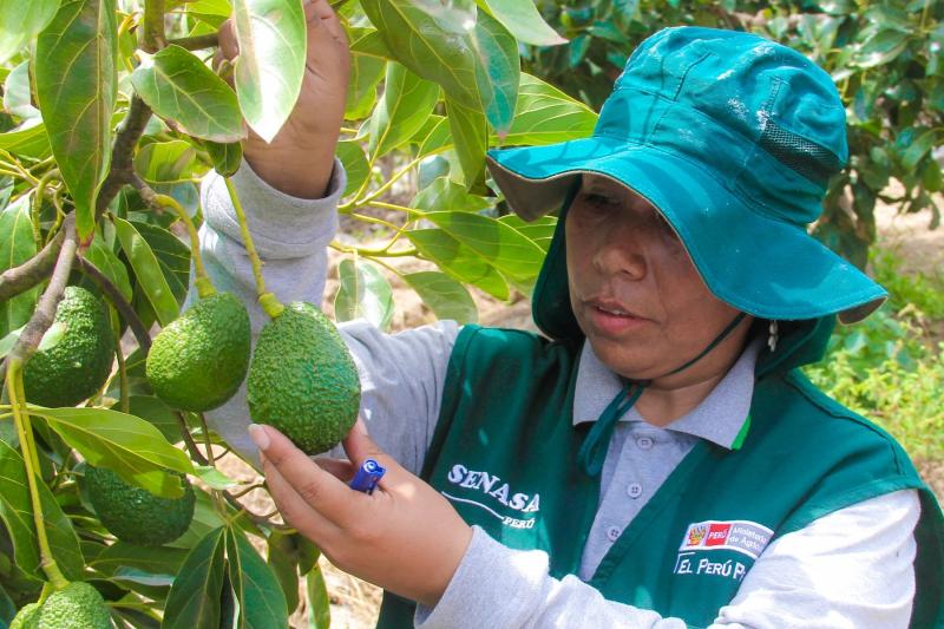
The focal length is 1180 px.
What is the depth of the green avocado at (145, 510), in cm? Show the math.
Endpoints: (83, 491), (194, 508)
Physical size ≈ 10.1 cm
Apparent size = sqrt((194 - 83)^2 + (508 - 491)^2) = 112 px
Depth = focal length * physical size / apparent size = 1180 * 10.1 / 112 = 106.4 cm
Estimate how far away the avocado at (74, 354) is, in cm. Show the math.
Endpoints: (99, 296), (40, 406)
Physical size ≈ 11.1 cm
Apparent size = sqrt((99 - 40)^2 + (406 - 296)^2) = 125 px
Depth = focal length * physical size / apparent size = 1180 * 11.1 / 125 = 104.8 cm
